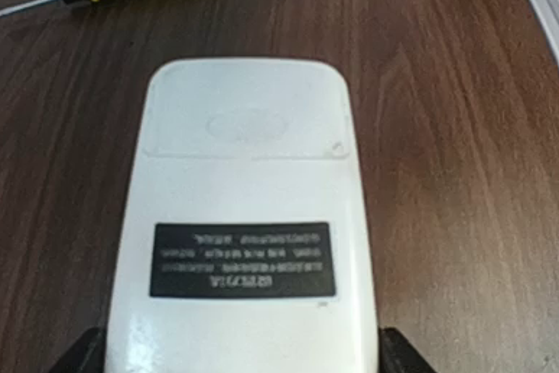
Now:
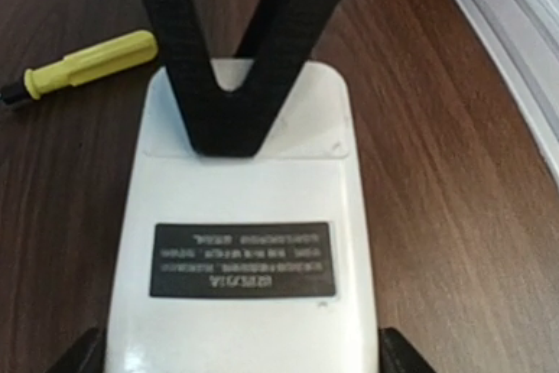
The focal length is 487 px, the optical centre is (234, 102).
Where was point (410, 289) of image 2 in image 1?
[427, 210]
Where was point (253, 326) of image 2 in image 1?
moved
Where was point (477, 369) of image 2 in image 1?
[481, 298]
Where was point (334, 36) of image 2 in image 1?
out of view
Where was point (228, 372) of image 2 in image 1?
moved
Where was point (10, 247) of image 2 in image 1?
[49, 128]
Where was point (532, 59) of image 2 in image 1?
out of view
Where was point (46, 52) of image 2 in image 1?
out of view
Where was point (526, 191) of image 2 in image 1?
[553, 140]
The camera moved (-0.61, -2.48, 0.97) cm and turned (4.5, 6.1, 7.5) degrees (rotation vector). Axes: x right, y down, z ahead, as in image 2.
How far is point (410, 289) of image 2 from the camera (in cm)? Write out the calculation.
Match in image 1: (427, 210)
Lens distortion: too large to triangulate
Depth by eye ~ 16.7 cm
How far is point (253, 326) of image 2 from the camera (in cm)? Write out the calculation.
Match in image 1: it moved, so can't triangulate
Depth by eye ~ 8.4 cm
